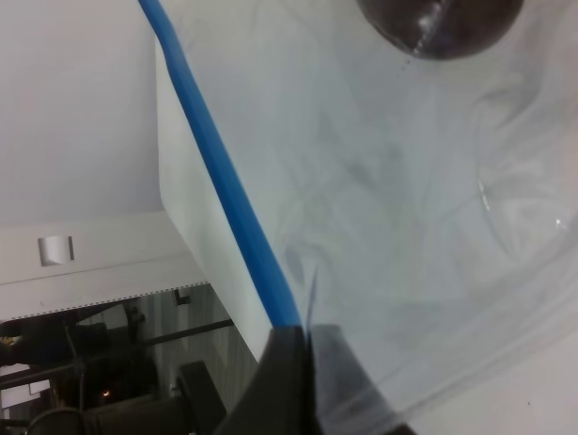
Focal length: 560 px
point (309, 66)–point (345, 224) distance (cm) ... 11.0
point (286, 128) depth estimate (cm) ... 42.1
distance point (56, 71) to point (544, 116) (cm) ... 58.5
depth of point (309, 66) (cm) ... 38.4
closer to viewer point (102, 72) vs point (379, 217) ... point (379, 217)
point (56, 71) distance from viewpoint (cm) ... 66.3
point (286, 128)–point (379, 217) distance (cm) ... 12.0
